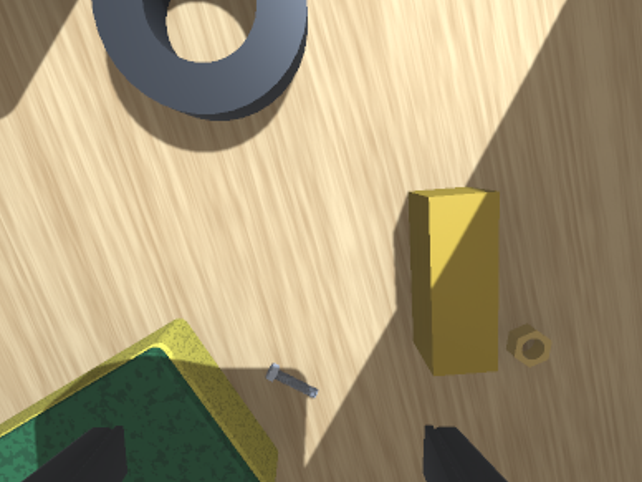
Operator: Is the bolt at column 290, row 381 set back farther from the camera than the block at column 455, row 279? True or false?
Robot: true
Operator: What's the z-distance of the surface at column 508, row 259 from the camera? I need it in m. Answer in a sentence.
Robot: The surface at column 508, row 259 is at a depth of 0.147 m.
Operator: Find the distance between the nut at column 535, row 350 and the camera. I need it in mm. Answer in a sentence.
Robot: Measured from the camera, the nut at column 535, row 350 is 152 mm away.
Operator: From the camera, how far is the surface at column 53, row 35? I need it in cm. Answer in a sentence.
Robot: Seen from the camera, the surface at column 53, row 35 lies at a depth of 12.9 cm.
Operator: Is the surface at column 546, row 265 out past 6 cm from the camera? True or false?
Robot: true
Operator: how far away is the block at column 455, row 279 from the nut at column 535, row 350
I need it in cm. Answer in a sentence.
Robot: A straight line from the nut at column 535, row 350 to the block at column 455, row 279 would be 5.8 cm long.
